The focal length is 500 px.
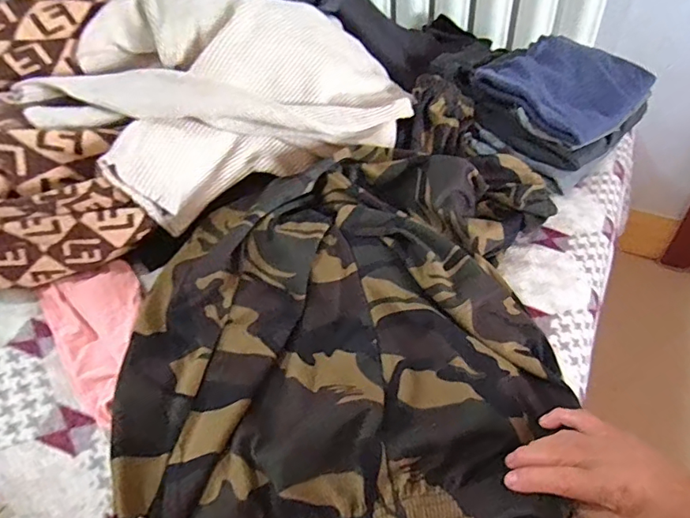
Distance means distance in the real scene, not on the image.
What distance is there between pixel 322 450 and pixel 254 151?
34.8 cm

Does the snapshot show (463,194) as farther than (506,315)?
Yes

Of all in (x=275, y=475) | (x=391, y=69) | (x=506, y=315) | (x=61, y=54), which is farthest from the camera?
(x=391, y=69)

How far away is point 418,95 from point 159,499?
0.531 m

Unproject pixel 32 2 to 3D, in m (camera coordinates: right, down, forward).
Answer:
(-0.337, -0.284, 0.620)

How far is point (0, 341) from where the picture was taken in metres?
0.568

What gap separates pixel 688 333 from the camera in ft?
3.977

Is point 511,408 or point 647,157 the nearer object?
point 511,408

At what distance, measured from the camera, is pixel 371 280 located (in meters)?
0.511

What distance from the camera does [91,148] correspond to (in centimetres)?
54.8

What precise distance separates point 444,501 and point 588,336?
0.871 ft

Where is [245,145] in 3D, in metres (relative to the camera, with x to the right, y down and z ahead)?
(-0.108, -0.130, 0.605)

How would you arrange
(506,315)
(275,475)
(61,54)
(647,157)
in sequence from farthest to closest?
(647,157)
(61,54)
(506,315)
(275,475)

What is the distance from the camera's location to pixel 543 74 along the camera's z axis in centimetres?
73.6

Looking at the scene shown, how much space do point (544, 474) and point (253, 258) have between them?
34.3 cm

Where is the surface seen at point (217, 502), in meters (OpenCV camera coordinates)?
(-0.099, 0.198, 0.430)

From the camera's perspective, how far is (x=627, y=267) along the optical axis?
48.79 inches

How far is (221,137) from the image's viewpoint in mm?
592

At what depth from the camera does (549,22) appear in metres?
0.901

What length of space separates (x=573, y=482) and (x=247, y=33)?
55.2 centimetres

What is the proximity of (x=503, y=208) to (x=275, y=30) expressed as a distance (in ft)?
1.104

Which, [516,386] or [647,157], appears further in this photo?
[647,157]

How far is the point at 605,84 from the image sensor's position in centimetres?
73.0
